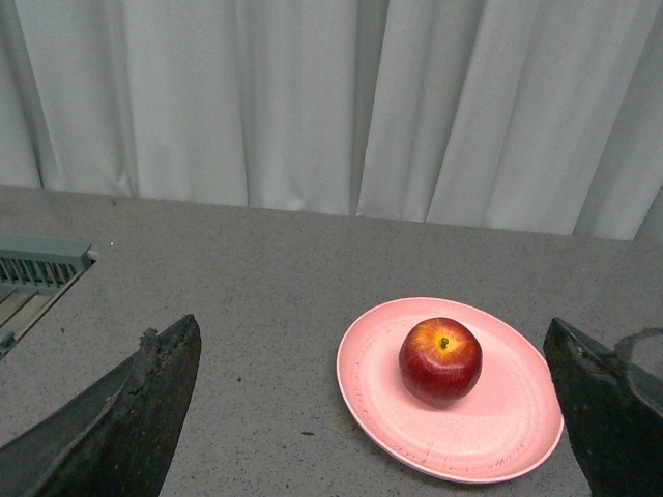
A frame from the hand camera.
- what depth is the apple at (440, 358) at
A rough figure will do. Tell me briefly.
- About 38 cm from the camera.
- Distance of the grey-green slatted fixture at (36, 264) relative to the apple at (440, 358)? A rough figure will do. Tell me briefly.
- Best guess: 59 cm.
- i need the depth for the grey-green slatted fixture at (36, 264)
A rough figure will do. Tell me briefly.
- About 61 cm from the camera.
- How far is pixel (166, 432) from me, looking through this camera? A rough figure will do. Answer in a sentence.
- I'd say 8 cm.
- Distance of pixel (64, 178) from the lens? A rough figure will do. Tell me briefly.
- 74 cm.
